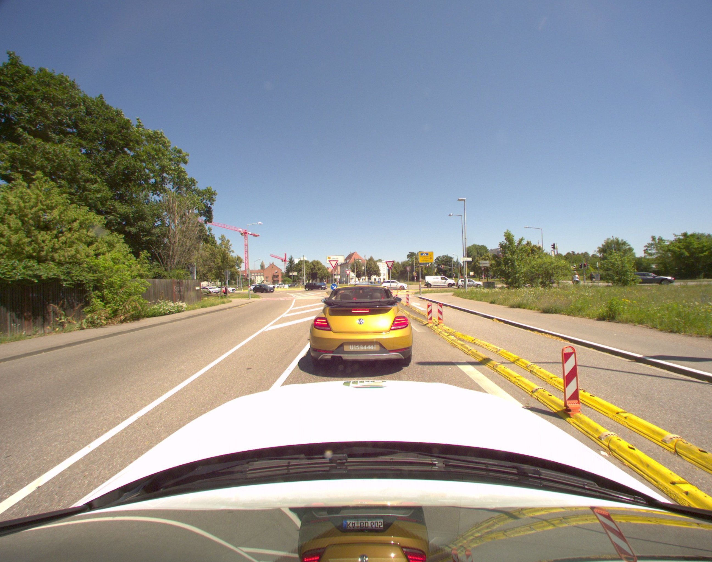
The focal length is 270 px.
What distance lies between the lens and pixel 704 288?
58.1 ft

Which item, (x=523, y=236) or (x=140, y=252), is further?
(x=523, y=236)

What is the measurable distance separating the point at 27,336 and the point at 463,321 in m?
14.5

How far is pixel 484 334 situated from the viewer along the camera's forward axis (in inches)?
291

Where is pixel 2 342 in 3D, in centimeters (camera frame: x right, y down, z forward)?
(-1049, 183, 779)

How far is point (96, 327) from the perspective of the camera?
1073 centimetres

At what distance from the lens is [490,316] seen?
10.5 m

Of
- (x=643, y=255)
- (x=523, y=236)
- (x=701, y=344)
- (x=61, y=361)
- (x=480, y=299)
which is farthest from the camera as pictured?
(x=643, y=255)

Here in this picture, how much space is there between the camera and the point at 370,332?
4.24 m

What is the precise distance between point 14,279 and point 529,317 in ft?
55.5

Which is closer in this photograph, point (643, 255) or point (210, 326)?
point (210, 326)

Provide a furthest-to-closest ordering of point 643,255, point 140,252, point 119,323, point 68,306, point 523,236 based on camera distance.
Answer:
point 643,255 > point 523,236 > point 140,252 > point 119,323 > point 68,306

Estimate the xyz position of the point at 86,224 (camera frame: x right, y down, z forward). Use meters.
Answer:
(-13.56, -2.71, 13.17)

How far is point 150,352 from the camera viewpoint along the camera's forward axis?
6.52 metres

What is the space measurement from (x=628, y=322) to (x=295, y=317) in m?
11.3

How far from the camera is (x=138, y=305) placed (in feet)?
39.5

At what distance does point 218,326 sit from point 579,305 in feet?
43.8

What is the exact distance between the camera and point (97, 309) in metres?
11.1

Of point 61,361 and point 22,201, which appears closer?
point 61,361

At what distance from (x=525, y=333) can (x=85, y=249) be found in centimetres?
1828

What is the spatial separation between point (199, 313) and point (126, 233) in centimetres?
810

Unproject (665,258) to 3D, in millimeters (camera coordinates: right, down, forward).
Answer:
(55440, -3707, 48406)

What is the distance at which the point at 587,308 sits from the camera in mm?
9526
